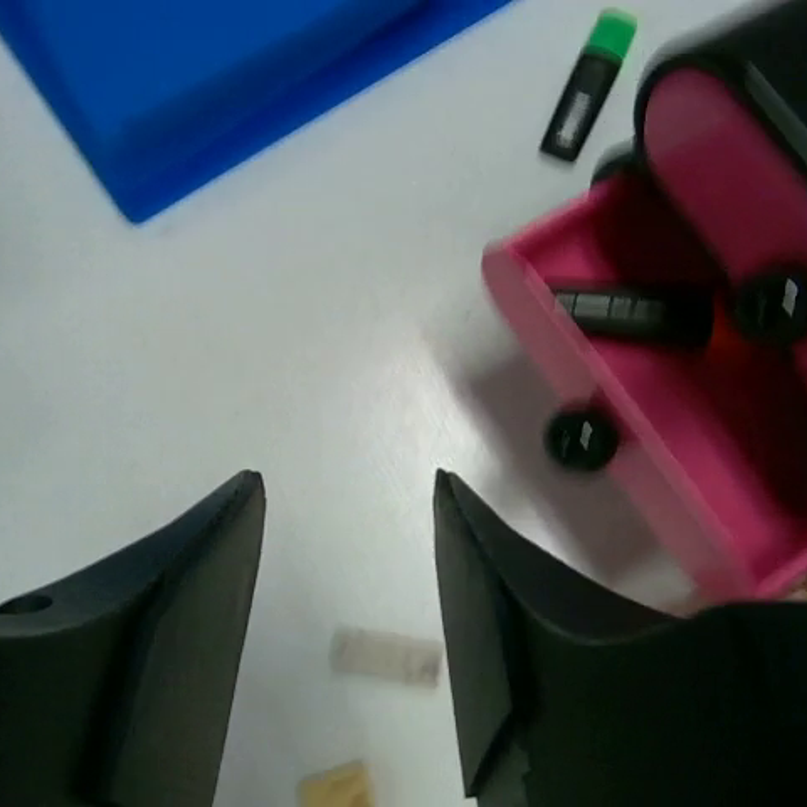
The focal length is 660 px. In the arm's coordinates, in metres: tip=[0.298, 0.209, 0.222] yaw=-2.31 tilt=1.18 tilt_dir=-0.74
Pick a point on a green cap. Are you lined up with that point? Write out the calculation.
Green cap: pixel (616, 29)
Spot straight below the gripper: (362, 557)
Gap right in the image: about 0.157 m
Gap up in the image: about 0.324 m
Image right, in the arm's axes = (cos(yaw), sin(yaw)) = (cos(-2.31), sin(-2.31)) = (-0.674, -0.739)
Image up, in the arm's axes = (-sin(yaw), cos(yaw)) = (0.739, -0.674)
Move = gap right * image right + gap up * image up = 0.157 * (-0.674, -0.739) + 0.324 * (0.739, -0.674) = (0.134, -0.334) m
Target = tip + move = (0.298, 0.209) + (0.134, -0.334) = (0.432, -0.125) m
Distance to move = sqrt(0.134^2 + (-0.334)^2) = 0.360 m
Lined up (within 0.02 m)? 0.360 >= 0.02, so no
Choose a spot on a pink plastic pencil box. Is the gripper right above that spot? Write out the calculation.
Pink plastic pencil box: pixel (762, 453)
Spot straight below the gripper: (362, 557)
Gap right in the image: about 0.172 m
Gap up in the image: about 0.038 m
Image right, in the arm's axes = (cos(yaw), sin(yaw)) = (cos(-2.31), sin(-2.31)) = (-0.674, -0.739)
Image up, in the arm's axes = (-sin(yaw), cos(yaw)) = (0.739, -0.674)
Move = gap right * image right + gap up * image up = 0.172 * (-0.674, -0.739) + 0.038 * (0.739, -0.674) = (-0.088, -0.153) m
Target = tip + move = (0.298, 0.209) + (-0.088, -0.153) = (0.210, 0.056) m
Distance to move = sqrt((-0.088)^2 + (-0.153)^2) = 0.177 m
Lined up (within 0.02 m)? 0.177 >= 0.02, so no
